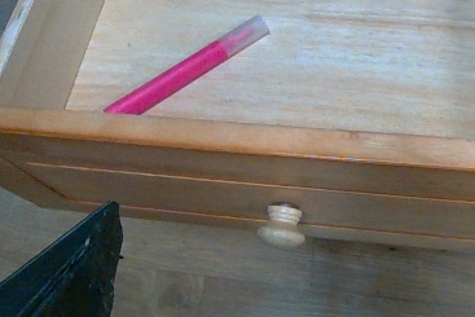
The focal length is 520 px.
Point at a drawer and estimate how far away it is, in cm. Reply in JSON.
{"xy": [445, 80], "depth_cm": 33.0}
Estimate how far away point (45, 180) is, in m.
0.287
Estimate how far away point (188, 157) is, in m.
0.224
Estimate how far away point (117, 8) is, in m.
0.383
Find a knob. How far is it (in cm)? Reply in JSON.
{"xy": [282, 232], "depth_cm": 25.3}
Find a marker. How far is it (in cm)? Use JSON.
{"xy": [165, 86], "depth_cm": 34.0}
